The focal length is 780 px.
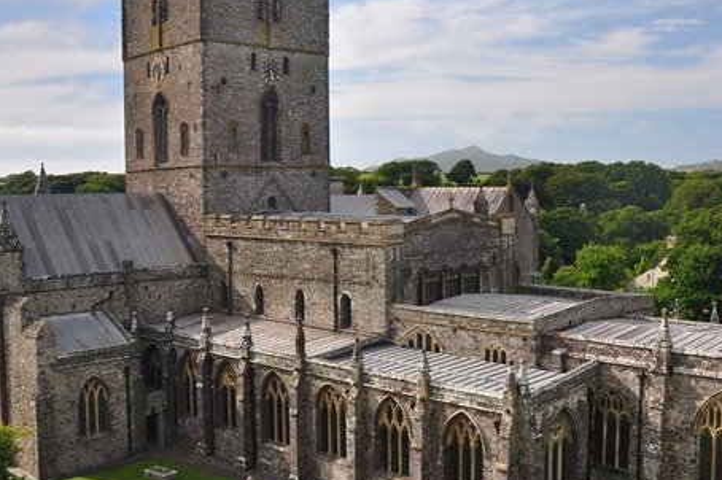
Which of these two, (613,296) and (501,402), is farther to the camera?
(613,296)

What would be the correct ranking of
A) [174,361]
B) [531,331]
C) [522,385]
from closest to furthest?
[522,385] < [531,331] < [174,361]

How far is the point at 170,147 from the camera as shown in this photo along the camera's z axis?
133 feet

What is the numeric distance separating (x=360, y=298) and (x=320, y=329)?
2659 millimetres

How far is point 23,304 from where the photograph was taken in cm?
3189

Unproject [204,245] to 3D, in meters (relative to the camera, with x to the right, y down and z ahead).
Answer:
(-7.76, 0.26, 39.05)

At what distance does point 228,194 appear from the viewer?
39335 mm

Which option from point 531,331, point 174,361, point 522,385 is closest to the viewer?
point 522,385

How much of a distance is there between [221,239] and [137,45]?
12.3 meters

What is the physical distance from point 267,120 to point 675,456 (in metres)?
25.5

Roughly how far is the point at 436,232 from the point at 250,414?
36.0ft

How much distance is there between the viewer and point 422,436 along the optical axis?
26.2 m

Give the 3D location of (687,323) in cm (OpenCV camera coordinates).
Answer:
(1286, 329, 3010)

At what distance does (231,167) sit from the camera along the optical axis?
39.3 m

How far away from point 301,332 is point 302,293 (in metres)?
5.43

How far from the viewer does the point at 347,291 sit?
33.4 meters

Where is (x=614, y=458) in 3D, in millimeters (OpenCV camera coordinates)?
(8906, 7670, 27139)

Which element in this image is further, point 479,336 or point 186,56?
point 186,56

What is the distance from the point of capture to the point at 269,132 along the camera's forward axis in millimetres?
40896

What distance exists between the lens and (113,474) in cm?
3218

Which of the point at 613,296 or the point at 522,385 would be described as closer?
the point at 522,385

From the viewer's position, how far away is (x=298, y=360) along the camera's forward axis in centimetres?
2994

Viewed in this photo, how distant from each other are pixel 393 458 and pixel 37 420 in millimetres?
14134
